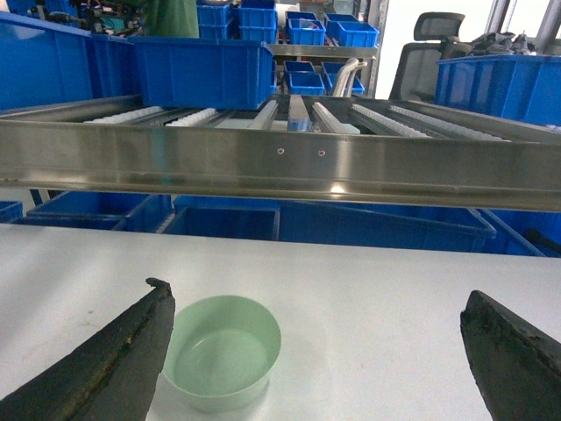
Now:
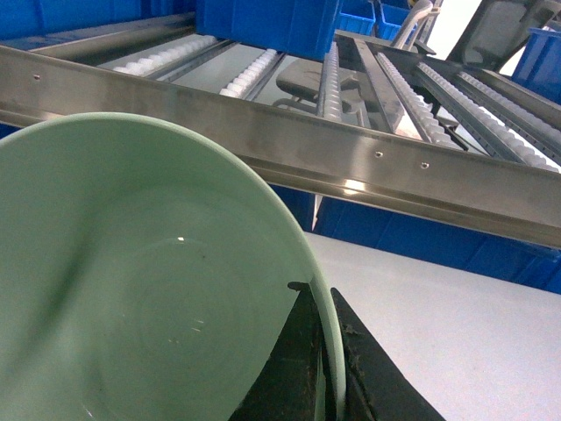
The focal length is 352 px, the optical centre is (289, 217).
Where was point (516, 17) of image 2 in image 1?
[434, 60]
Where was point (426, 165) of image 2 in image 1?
[323, 152]
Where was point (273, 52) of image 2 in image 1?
[212, 109]
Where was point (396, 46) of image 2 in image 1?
[332, 95]
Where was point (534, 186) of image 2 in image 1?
[417, 153]
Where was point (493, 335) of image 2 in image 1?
[422, 294]
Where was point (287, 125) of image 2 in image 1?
[198, 140]
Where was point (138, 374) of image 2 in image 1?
out of view
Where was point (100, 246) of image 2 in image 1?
out of view
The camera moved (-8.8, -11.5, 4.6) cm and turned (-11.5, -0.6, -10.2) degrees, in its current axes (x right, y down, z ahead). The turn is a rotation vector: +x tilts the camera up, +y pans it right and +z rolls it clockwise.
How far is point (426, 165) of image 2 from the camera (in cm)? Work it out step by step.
In image 1: (323, 152)
Lens distortion: small
With the camera's turn undone = (323, 152) rotated by (11.5, 0.6, 10.2) degrees = (347, 83)
Shift in y = 83 − 165 = -82 px
Pixels from centre = 83 − 217 = -134 px
Depth = (focal length × move down − pixels from centre × move ahead) / shift = (352 × (-11.5) − (-134) × 4.6) / (-82) = (-4048 − (-616.4)) / (-82) = -3431.6 / (-82) = 41.8 cm
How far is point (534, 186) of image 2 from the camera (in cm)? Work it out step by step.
In image 1: (417, 153)
Lens distortion: small
With the camera's turn undone = (417, 153) rotated by (11.5, 0.6, 10.2) degrees = (444, 102)
Shift in x = 444 − 534 = -90 px
Pixels from centre = 444 − 289 = 155 px
Depth = (focal length × move right − pixels from centre × move ahead) / shift = (352 × (-8.8) − 155 × 4.6) / (-90) = (-3097.6 − 713) / (-90) = -3810.6 / (-90) = 42.3 cm
